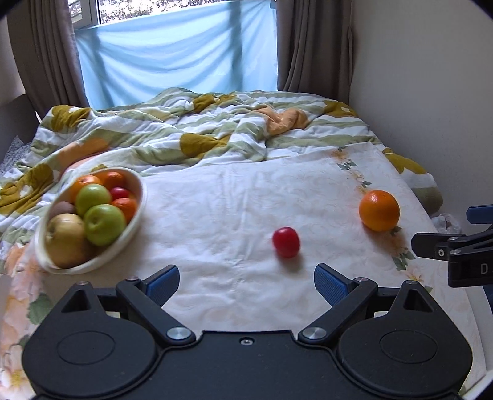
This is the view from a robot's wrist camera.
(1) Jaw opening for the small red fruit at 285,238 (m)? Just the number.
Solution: 0.027
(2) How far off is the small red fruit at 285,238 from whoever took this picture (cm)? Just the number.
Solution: 23.7
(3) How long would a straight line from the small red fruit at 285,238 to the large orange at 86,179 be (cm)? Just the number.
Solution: 29.0
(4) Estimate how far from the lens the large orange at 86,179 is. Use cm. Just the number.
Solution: 27.7
